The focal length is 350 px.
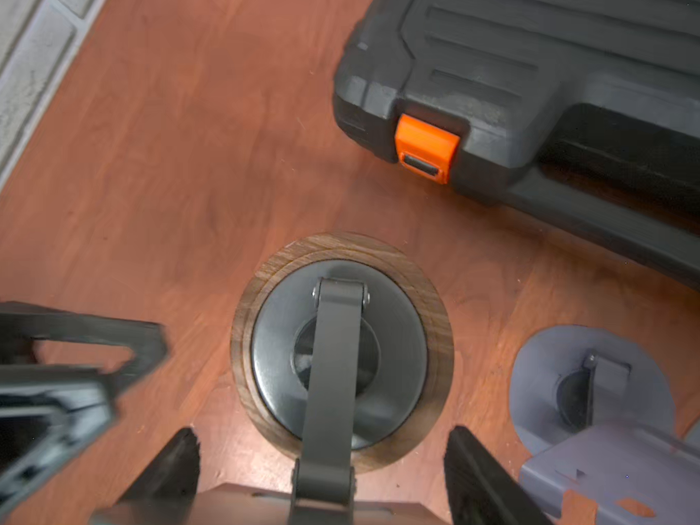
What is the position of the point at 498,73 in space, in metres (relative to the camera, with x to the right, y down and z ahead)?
(0.077, -0.093, 0.184)

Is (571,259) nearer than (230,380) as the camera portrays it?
Yes

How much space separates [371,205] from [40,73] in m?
0.46

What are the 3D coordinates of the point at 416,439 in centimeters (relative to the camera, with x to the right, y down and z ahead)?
(2.7, 6.7, 14.7)

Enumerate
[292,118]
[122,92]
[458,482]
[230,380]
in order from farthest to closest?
[122,92] > [292,118] > [230,380] > [458,482]

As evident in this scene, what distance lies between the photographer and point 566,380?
0.23 meters

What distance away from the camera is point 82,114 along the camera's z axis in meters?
0.35

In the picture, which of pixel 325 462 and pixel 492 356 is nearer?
pixel 325 462

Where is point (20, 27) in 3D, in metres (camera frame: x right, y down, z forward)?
(-0.393, -0.261, 0.374)

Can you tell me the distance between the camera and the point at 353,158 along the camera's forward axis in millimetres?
278

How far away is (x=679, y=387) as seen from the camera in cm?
21.6

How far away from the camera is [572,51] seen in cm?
17.9

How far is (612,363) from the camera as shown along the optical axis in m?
0.21

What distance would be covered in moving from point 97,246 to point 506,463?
1.242 feet

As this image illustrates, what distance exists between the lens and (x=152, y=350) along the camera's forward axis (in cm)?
13.2

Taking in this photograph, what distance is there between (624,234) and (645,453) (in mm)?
95

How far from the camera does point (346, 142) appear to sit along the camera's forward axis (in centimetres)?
28.2

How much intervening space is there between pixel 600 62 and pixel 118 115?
15.88 inches

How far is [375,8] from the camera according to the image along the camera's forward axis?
202 mm

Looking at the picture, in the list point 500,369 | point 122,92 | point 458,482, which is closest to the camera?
point 458,482

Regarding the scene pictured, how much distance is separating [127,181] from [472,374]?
344mm

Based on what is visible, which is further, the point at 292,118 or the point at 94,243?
the point at 94,243

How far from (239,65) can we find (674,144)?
32.0cm
